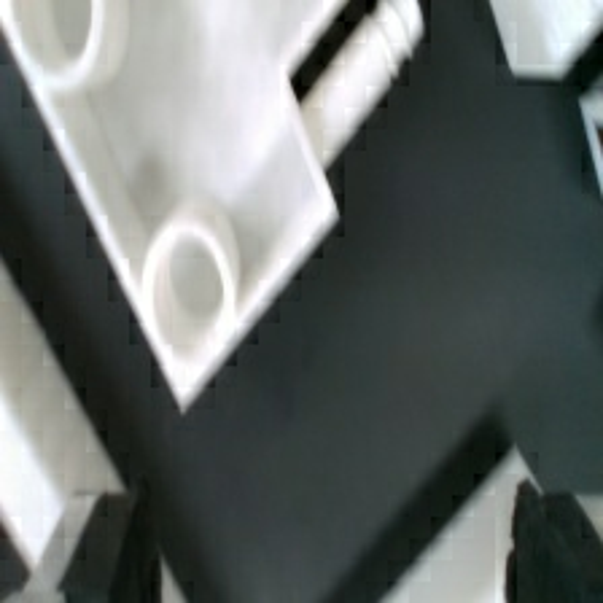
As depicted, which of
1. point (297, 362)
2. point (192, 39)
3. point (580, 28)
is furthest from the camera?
point (297, 362)

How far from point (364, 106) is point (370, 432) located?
8.5 cm

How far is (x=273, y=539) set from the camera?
0.201 meters

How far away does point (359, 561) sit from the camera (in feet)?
0.677

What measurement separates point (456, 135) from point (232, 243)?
3.75 inches

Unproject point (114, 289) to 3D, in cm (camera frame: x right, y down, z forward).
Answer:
(-8.0, -0.2, 17.8)

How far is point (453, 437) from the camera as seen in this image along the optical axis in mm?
199

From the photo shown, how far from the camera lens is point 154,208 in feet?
0.565

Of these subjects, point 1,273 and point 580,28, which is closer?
point 580,28

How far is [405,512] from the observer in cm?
20.4

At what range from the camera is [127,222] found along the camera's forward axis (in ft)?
0.528

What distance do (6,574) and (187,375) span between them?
118mm

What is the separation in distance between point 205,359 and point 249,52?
0.225 ft

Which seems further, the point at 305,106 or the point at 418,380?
the point at 418,380

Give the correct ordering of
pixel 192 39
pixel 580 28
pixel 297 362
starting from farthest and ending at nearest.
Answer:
pixel 297 362 → pixel 192 39 → pixel 580 28

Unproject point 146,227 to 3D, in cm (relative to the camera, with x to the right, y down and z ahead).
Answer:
(-6.5, -1.6, 17.3)

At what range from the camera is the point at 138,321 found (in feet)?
0.594

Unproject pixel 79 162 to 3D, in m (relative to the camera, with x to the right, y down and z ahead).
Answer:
(-0.076, -0.025, 0.144)

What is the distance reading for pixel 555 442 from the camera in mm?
202

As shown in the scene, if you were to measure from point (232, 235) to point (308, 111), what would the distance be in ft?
0.135

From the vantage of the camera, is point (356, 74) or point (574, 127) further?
point (574, 127)

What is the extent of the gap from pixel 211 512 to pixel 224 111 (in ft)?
0.336

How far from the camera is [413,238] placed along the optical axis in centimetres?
18.2
